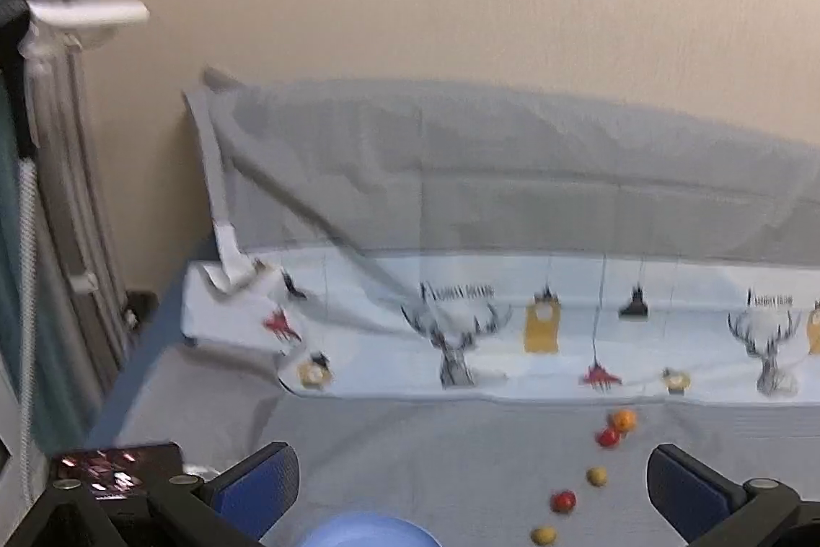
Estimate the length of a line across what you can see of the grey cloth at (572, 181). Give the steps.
True size: about 24.9 cm
Endpoints: (570, 252), (575, 98)
Size in the image = sqrt((575 - 570)^2 + (252 - 98)^2) = 154 px
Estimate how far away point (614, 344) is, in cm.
93.1
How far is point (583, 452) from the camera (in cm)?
77.2
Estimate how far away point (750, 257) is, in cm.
88.6
